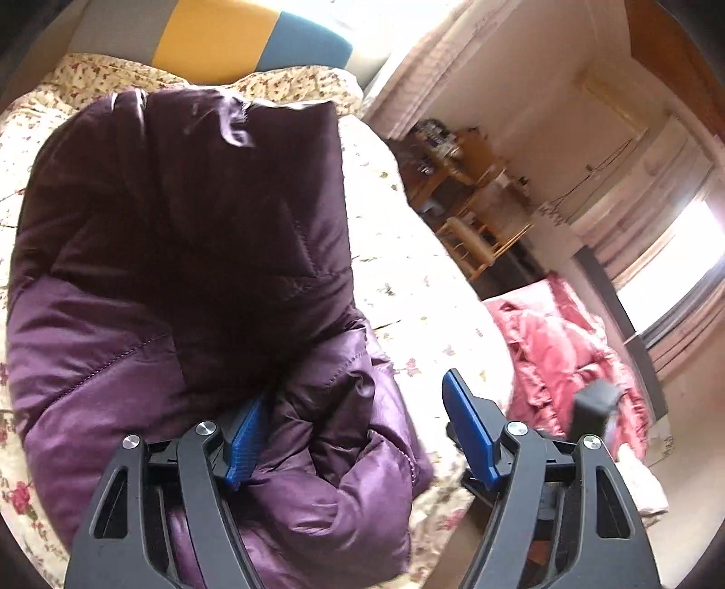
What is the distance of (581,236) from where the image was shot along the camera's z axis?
2.006 meters

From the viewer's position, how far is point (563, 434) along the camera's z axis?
61.9 cm

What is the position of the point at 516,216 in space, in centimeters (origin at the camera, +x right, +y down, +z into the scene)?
(109.8, -62.7, 170.3)

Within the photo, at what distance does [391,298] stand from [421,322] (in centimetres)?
5.2

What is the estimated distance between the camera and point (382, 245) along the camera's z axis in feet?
1.440

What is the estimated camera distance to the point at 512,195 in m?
1.980

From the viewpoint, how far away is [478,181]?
1.661 metres

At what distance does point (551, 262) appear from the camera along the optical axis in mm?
2220

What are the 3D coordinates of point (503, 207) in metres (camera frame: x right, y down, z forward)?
(1.030, -0.711, 1.776)

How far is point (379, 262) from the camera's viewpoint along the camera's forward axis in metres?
0.405

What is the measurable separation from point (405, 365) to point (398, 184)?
0.722 m

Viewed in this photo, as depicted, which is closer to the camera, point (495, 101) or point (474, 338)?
point (474, 338)

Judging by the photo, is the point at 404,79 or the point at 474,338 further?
the point at 404,79

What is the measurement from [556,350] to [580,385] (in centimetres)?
16.0

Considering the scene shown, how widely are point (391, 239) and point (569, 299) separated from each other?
1.578m

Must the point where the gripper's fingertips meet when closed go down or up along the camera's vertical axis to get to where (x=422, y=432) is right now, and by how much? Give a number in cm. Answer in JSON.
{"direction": "down", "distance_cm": 9.5}

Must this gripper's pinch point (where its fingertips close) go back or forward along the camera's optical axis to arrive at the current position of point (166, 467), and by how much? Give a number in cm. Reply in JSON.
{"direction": "back", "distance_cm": 7.2}

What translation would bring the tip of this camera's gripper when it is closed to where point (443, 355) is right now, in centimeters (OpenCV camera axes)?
(10.9, 3.3, 22.7)

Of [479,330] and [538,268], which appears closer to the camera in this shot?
[479,330]

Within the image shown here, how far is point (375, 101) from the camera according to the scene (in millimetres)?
1133

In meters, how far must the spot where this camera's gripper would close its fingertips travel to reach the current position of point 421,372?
0.202

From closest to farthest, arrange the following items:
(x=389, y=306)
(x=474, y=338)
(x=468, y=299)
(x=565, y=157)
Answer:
(x=389, y=306) < (x=474, y=338) < (x=468, y=299) < (x=565, y=157)

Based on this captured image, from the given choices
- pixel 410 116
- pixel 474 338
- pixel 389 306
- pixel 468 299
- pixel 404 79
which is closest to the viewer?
pixel 389 306

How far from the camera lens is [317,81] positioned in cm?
82.1

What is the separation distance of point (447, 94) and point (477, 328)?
5.975 ft

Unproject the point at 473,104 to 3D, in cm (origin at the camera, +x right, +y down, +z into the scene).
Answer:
(84.0, -151.0, 159.8)

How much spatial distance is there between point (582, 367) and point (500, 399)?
29.45 inches
